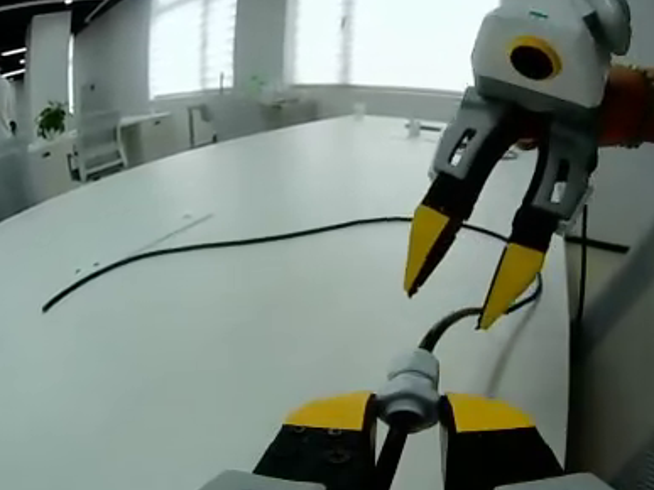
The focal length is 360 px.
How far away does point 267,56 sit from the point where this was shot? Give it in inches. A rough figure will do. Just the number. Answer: 120
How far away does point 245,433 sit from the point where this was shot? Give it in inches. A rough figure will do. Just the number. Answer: 9
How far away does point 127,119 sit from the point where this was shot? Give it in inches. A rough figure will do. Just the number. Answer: 134
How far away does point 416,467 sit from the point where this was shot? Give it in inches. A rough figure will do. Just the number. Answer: 8
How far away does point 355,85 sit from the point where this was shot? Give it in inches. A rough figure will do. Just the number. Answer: 105
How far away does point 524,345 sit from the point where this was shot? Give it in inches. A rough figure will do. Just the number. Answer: 11
